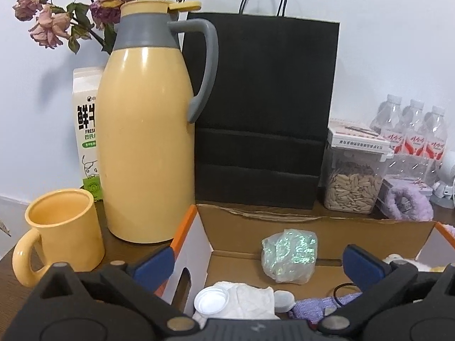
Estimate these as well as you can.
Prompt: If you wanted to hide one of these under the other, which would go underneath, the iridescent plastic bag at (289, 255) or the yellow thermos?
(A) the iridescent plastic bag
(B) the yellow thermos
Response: A

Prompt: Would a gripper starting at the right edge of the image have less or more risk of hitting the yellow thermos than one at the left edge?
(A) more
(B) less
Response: B

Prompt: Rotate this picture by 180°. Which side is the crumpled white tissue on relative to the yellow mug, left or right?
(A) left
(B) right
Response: A

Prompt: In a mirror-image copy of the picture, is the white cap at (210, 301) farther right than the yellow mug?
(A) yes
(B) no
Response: B

